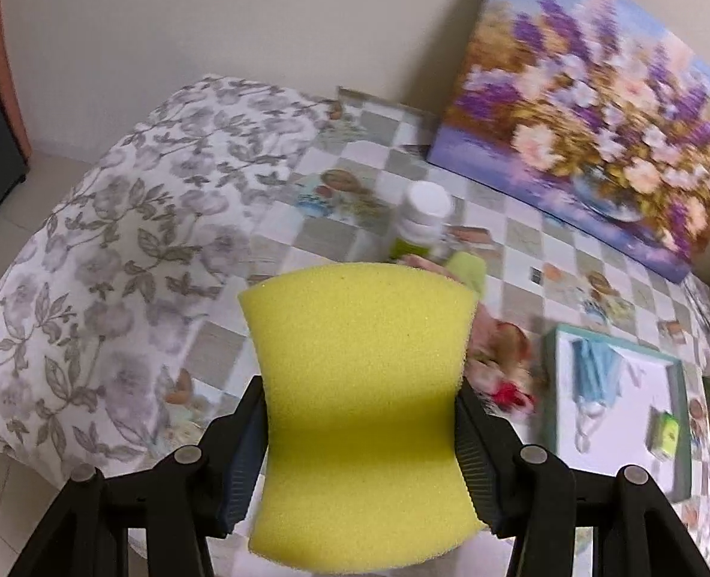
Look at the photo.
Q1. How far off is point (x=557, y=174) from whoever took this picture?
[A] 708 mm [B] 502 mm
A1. [B]

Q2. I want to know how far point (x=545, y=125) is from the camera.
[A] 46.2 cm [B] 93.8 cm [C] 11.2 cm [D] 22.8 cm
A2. [A]

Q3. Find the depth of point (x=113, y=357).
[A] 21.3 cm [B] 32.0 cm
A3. [B]

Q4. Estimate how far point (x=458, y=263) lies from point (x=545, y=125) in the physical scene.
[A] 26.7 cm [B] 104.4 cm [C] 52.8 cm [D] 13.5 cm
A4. [A]

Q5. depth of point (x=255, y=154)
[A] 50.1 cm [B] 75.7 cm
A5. [A]

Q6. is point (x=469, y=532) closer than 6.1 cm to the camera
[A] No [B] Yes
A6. [A]

